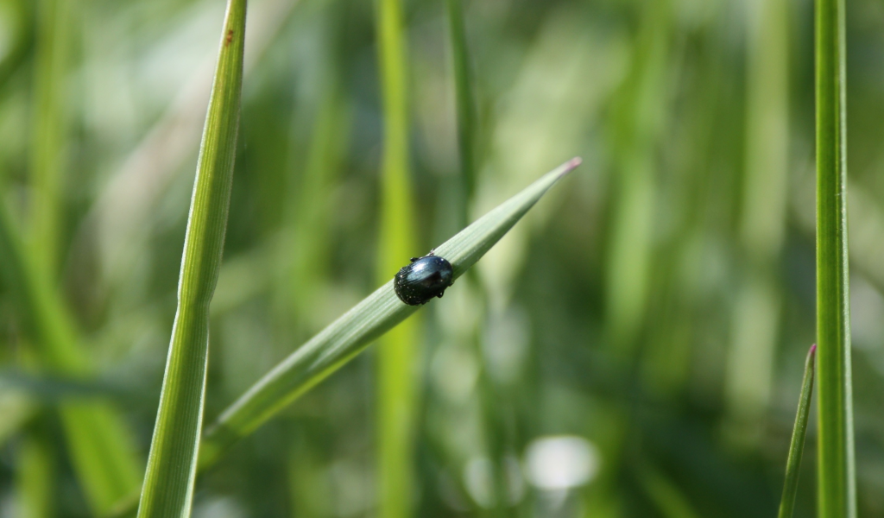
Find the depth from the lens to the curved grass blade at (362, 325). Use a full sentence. The distance from the camera to the curved grass blade at (362, 325) is 61 millimetres.
